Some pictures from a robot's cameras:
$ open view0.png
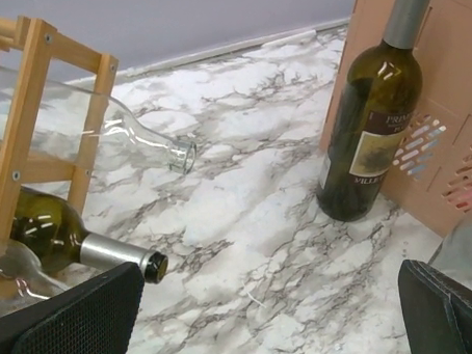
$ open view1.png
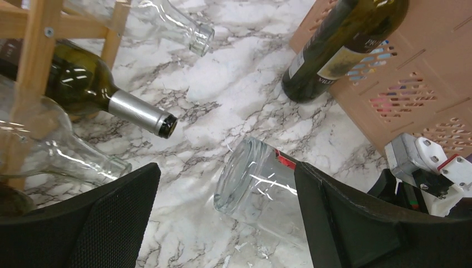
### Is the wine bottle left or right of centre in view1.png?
right

